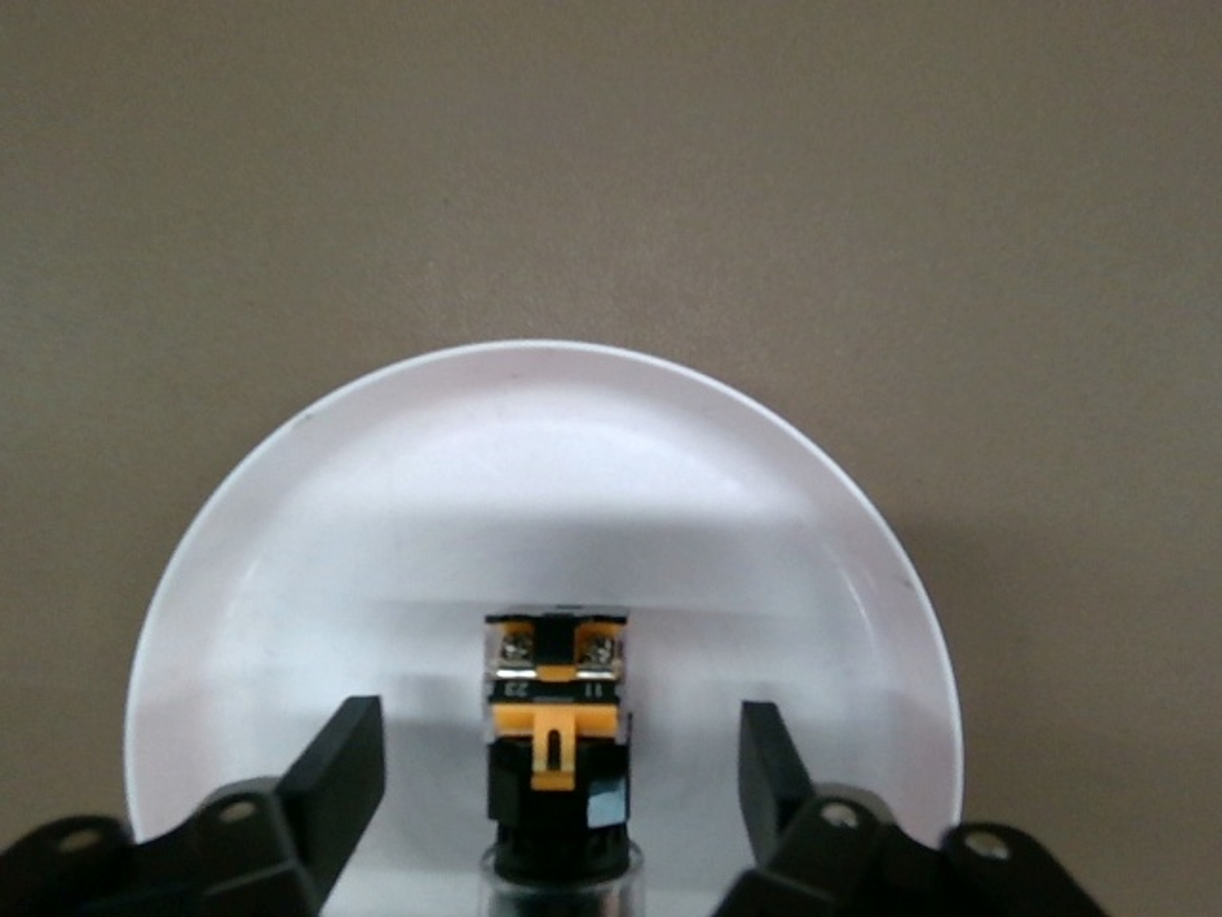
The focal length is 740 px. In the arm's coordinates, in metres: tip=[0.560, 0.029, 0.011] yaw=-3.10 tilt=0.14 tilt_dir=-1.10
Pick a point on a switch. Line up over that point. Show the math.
Switch: at (552, 738)
Spot straight below the gripper: (567, 730)
Error right in the image ≈ 0.000 m
Error up in the image ≈ 0.007 m
Image right, in the arm's axes = (cos(yaw), sin(yaw)) = (cos(-3.10), sin(-3.10)) = (-0.999, -0.042)
Image up, in the arm's axes = (-sin(yaw), cos(yaw)) = (0.042, -0.999)
Move = error right · image right + error up · image up = 0.000 · (-0.999, -0.042) + 0.007 · (0.042, -0.999) = (0.000, -0.007) m
Target = tip + move = (0.560, 0.029) + (0.000, -0.007) = (0.560, 0.022) m
Distance to move = √(0.000² + (-0.007)²) = 0.007 m
Lined up before the move (within 0.02 m)? 0.007 < 0.02, so yes
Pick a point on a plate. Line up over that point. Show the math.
Plate: at (552, 459)
Spot straight below the gripper: (567, 730)
Error right in the image ≈ -0.003 m
Error up in the image ≈ 0.060 m
Image right, in the arm's axes = (cos(yaw), sin(yaw)) = (cos(-3.10), sin(-3.10)) = (-0.999, -0.042)
Image up, in the arm's axes = (-sin(yaw), cos(yaw)) = (0.042, -0.999)
Move = error right · image right + error up · image up = -0.003 · (-0.999, -0.042) + 0.060 · (0.042, -0.999) = (0.006, -0.060) m
Target = tip + move = (0.560, 0.029) + (0.006, -0.060) = (0.566, -0.031) m
Distance to move = √(0.006² + (-0.060)²) = 0.060 m
Lined up before the move (within 0.02 m)? 0.060 ≥ 0.02, so no
